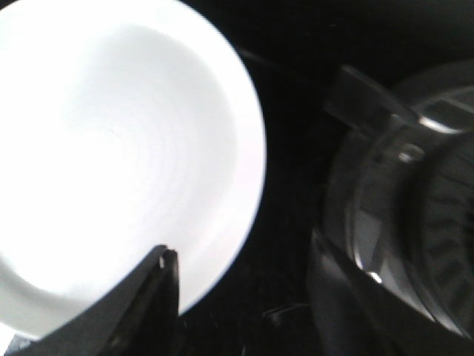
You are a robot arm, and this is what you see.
Is the plate @ (111, 164) on the gripper's line, within 3 cm? Yes or no?
No.
